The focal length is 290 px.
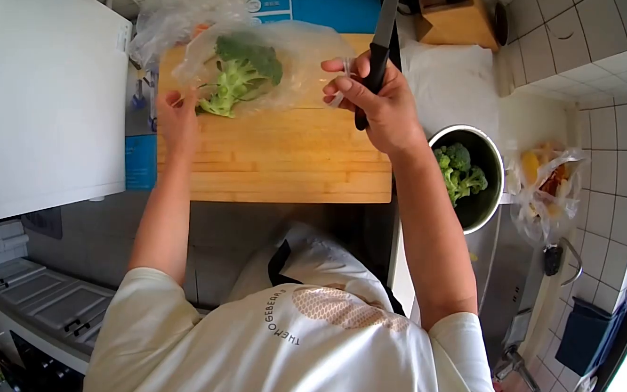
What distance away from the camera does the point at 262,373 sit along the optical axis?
0.207m

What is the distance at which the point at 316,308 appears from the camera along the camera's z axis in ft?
0.941

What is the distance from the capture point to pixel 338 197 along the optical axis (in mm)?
507

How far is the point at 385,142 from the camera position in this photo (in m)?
0.295

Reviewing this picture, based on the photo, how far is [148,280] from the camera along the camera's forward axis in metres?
0.307

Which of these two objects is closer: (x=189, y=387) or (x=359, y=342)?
(x=189, y=387)

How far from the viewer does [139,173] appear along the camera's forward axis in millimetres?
534

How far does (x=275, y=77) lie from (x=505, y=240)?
0.768 metres

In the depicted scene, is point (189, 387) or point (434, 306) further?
point (434, 306)

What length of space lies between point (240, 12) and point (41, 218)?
81.53 inches

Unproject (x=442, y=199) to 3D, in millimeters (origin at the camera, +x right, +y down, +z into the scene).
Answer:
(144, 6, 299)

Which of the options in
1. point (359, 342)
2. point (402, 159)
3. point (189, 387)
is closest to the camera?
point (189, 387)

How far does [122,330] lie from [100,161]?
318 millimetres

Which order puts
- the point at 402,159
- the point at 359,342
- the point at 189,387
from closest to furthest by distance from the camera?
1. the point at 189,387
2. the point at 359,342
3. the point at 402,159

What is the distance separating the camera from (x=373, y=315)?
29.9cm

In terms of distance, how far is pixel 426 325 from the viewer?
33.9cm

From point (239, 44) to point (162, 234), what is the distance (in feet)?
0.969

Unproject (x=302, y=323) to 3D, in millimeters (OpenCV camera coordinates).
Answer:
(-7, 125, 266)

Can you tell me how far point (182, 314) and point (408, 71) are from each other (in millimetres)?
573

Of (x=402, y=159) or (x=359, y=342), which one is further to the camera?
(x=402, y=159)

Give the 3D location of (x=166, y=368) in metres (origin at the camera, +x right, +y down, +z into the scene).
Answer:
(-0.118, 0.154, 0.194)

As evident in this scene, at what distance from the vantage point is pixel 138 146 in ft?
1.717

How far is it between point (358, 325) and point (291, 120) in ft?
1.180
